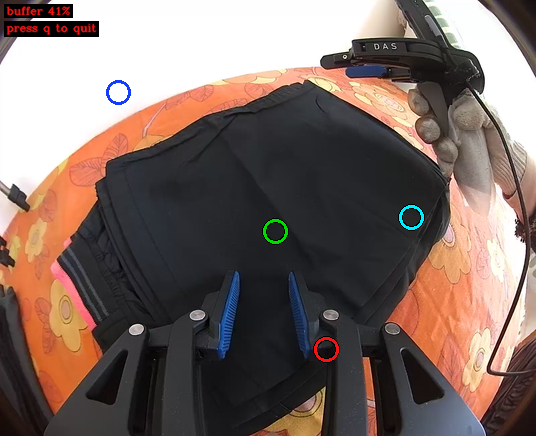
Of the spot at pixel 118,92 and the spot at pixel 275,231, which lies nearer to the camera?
The spot at pixel 275,231.

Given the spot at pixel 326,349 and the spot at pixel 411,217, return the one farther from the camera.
The spot at pixel 411,217.

